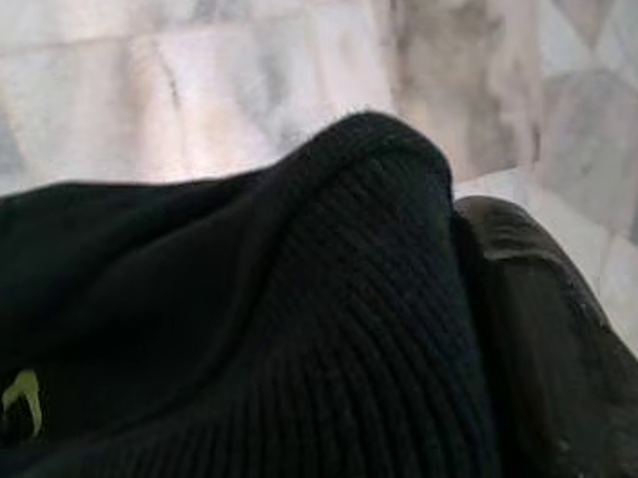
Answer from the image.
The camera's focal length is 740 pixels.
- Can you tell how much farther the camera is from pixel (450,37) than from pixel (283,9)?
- 16.5 centimetres
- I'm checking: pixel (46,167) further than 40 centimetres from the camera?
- yes
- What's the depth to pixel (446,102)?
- 114.9 centimetres
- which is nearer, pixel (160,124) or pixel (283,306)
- pixel (283,306)
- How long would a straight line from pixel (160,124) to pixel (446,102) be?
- 47.6 centimetres
